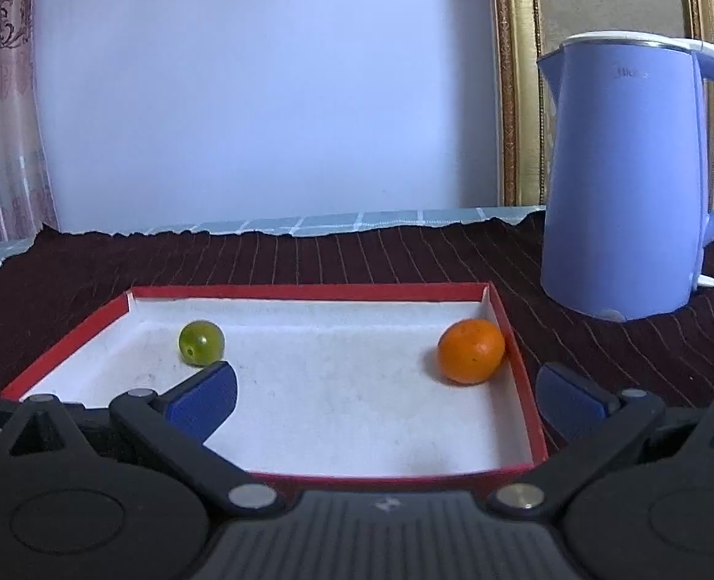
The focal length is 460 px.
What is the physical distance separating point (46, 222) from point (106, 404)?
45.28 inches

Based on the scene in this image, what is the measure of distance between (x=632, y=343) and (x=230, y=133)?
2.858 feet

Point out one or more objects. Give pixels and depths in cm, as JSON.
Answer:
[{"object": "green fruit", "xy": [201, 342], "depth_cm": 31.1}, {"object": "small orange", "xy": [471, 351], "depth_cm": 26.1}, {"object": "red-rimmed white tray", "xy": [516, 392], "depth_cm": 23.3}, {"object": "blue kettle", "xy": [642, 172], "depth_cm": 28.4}]

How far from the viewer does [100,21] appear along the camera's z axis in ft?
2.83

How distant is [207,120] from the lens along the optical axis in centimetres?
91.3

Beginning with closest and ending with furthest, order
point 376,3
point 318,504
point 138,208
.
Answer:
point 318,504
point 376,3
point 138,208

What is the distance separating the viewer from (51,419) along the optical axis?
7.2 cm

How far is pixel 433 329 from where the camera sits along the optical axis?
0.34 meters

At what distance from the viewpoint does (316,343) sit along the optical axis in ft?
1.11

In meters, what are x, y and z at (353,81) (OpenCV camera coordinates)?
(-0.012, -0.401, 0.815)

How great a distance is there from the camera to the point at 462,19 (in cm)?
71.9

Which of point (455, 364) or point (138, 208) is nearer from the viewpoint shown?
point (455, 364)

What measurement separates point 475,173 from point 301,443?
71.9cm

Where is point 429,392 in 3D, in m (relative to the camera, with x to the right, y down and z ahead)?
(0.044, 0.063, 0.273)

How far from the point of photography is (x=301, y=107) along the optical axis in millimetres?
860

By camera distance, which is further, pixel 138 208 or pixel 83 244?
pixel 138 208

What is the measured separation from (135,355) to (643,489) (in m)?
0.36

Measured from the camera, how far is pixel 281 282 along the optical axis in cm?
45.8
